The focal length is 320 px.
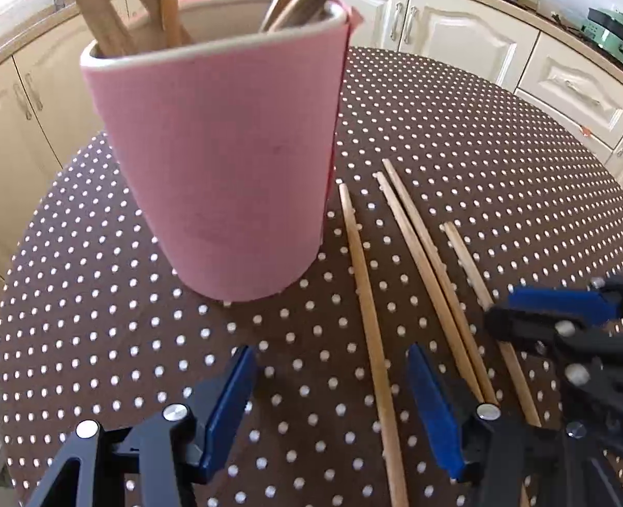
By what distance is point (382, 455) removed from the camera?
0.10m

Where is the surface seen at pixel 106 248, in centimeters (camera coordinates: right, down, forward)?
(-11.4, -0.4, 15.0)

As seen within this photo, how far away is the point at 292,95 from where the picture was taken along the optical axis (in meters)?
0.07

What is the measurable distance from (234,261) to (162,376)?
2.35 inches

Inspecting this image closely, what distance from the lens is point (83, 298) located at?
0.437 ft

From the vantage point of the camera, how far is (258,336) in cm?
13.0

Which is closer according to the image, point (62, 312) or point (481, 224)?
point (62, 312)

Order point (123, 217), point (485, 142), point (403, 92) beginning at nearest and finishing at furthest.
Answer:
1. point (123, 217)
2. point (485, 142)
3. point (403, 92)

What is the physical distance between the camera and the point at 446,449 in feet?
0.22

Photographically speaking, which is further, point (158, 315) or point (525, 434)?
point (158, 315)

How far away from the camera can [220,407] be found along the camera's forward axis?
79 mm

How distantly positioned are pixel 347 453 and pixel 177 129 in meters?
0.12

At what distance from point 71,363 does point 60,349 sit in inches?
0.44

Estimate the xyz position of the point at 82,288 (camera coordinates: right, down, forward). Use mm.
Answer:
(-122, 16, 137)

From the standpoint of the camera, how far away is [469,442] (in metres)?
0.06

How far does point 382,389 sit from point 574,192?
0.25m

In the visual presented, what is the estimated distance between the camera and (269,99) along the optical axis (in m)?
0.07
